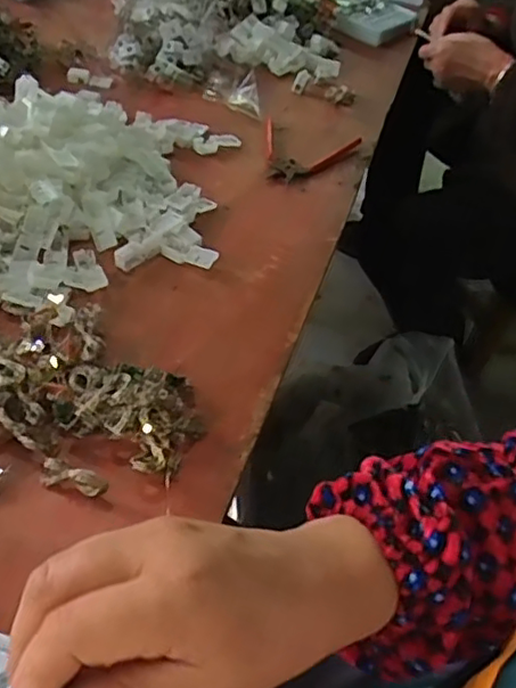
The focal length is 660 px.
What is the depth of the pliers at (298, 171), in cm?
75.3
